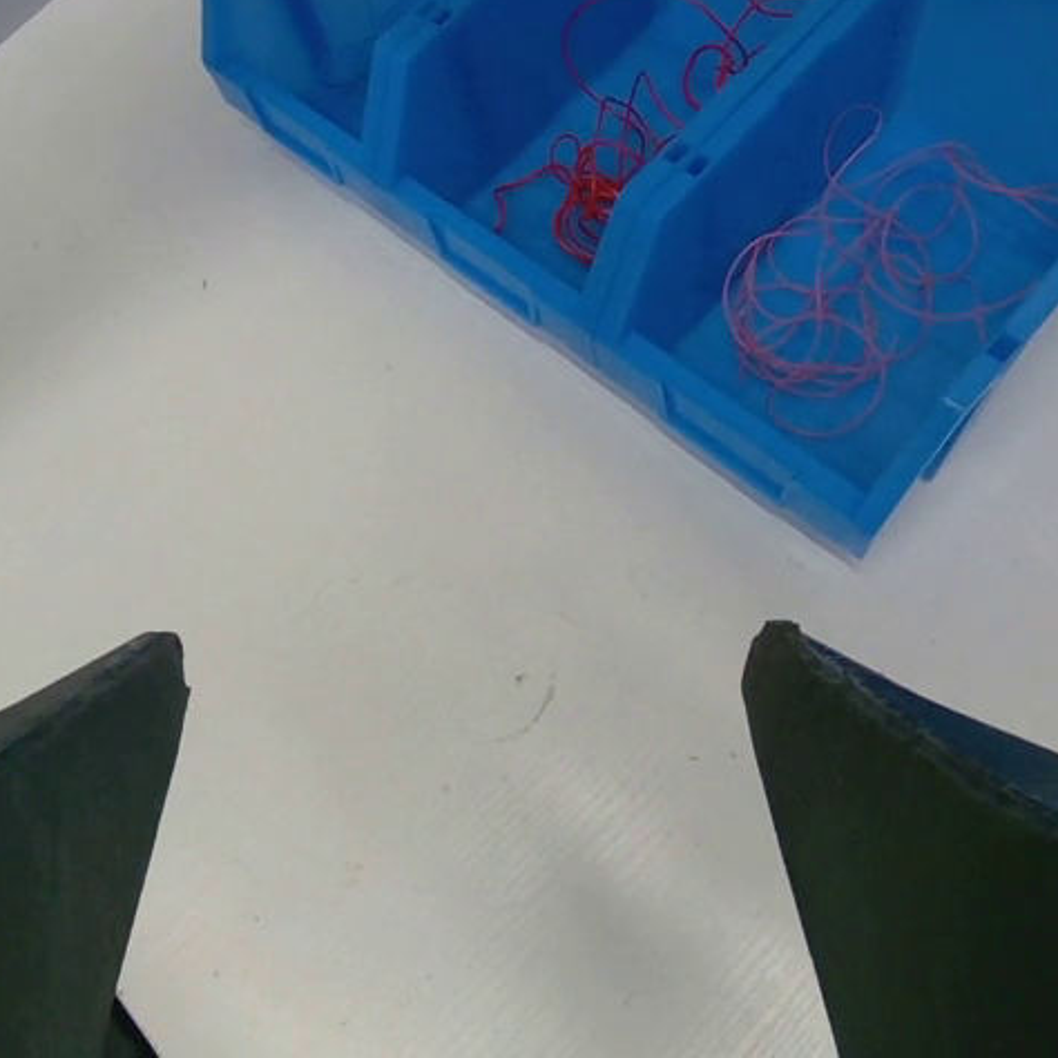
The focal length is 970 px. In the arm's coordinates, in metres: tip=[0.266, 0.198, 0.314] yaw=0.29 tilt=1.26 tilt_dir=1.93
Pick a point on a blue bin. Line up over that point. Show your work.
Blue bin: at (409, 85)
Spot straight below the gripper: (606, 813)
Offset right in the image ≈ -0.069 m
Offset up in the image ≈ 0.326 m
Image right, in the arm's axes = (cos(yaw), sin(yaw)) = (cos(0.29), sin(0.29)) = (0.958, 0.286)
Image up, in the arm's axes = (-sin(yaw), cos(yaw)) = (-0.286, 0.958)
Move = offset right · image right + offset up · image up = -0.069 · (0.958, 0.286) + 0.326 · (-0.286, 0.958) = (-0.159, 0.293) m
Goal = tip + move = (0.266, 0.198) + (-0.159, 0.293) = (0.107, 0.491) m
Distance to move = √((-0.159)² + 0.293²) = 0.333 m
Lined up before moving (within 0.02 m)? 0.333 ≥ 0.02, so no
